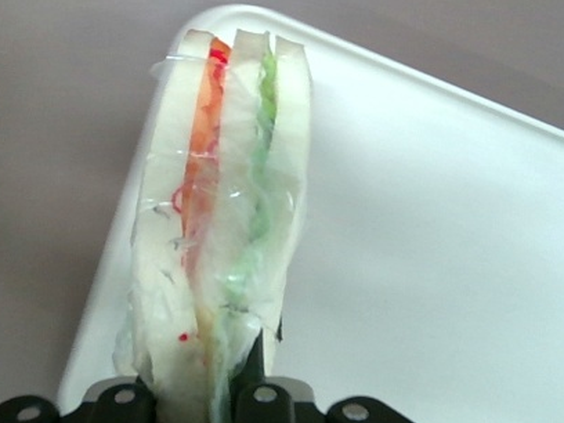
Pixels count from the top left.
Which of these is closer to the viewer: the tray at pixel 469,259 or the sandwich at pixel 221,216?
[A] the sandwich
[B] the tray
A
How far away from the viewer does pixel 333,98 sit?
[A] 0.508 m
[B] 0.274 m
B
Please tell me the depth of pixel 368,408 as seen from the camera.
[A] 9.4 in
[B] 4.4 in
B
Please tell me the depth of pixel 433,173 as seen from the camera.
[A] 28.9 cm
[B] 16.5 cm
A
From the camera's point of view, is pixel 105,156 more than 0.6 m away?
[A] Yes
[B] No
B
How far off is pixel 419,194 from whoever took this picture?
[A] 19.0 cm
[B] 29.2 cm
B
